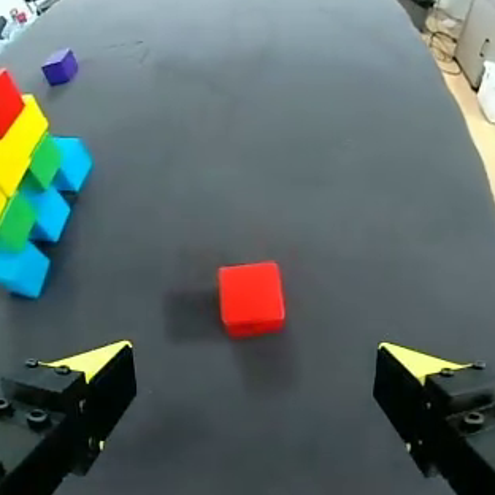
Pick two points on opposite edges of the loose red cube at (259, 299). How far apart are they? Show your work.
Actual size ≈ 3.1 cm
Endpoints: (219, 303), (282, 297)
Size in pixels = √((282 − 219)² + (303 − 297)²) = 63 px
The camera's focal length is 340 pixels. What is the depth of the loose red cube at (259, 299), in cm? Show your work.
Depth = focal length × actual size / size in pixels = 340 × 3.1 / 63 = 16.7 cm
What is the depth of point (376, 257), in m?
0.20
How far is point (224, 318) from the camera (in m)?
0.16
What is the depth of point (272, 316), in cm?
15.9
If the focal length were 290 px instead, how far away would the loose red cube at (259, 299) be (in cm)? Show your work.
Depth = focal length × actual size / size in pixels = 290 × 3.1 / 63 = 14.3 cm
